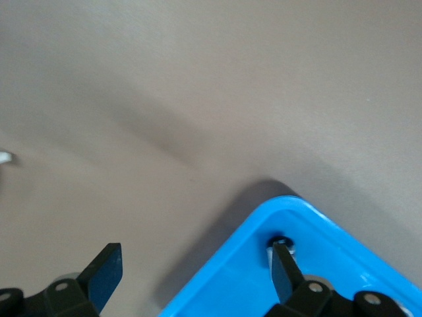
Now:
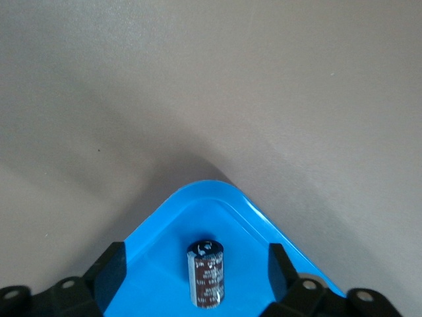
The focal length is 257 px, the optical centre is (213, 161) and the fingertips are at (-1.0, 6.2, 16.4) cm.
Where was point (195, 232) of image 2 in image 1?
[270, 231]
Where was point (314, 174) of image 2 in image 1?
[358, 178]
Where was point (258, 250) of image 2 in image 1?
[320, 240]
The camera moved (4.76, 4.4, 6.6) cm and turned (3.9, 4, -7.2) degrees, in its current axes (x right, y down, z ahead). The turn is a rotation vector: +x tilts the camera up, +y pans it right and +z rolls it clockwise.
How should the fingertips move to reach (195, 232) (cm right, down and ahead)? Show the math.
In image 1: (270, 231)
Lens distortion: small
Without the rotation = (270, 231) rotated by (-3.9, -4, 7.2) degrees = (242, 255)
Shift in x = 242 - 195 = 47 px
Pixels from centre = 242 - 213 = 29 px
Depth = (focal length * move right - pixels from centre * move ahead) / shift = (257 * 4.76 - 29 * 6.6) / 47 = (1223.32 - 191.4) / 47 = 1031.92 / 47 = 22.0 cm
Right of the camera = (x - centre x) * depth / focal length = (195 - 213) * 22.0 / 257 = -1.5 cm
Down from the camera = (y - centre y) * depth / focal length = (232 - 161) * 22.0 / 257 = 6.1 cm
From the fingertips = (right, down, depth) - fingertips = (-1.5, 6.1, 22.0) - (-1.0, 6.2, 16.4) = (-0.5, -0.1, 5.6) cm
Between the fingers? no
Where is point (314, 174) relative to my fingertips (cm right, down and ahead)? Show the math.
In image 1: (358, 178)
Lens distortion: small
Without the rotation = (358, 178) rotated by (-3.9, -4, 7.2) degrees = (332, 211)
Shift in y = 211 - 174 = 37 px
Pixels from centre = 211 - 161 = 50 px
Depth = (focal length * move down - pixels from centre * move ahead) / shift = (257 * 4.4 - 50 * 6.6) / 37 = (1130.8 - 330) / 37 = 800.8 / 37 = 21.6 cm
Right of the camera = (x - centre x) * depth / focal length = (314 - 213) * 21.6 / 257 = 8.5 cm
Down from the camera = (y - centre y) * depth / focal length = (174 - 161) * 21.6 / 257 = 1.1 cm
From the fingertips = (right, down, depth) - fingertips = (8.5, 1.1, 21.6) - (-1.0, 6.2, 16.4) = (9.5, -5.1, 5.2) cm
Between the fingers? no
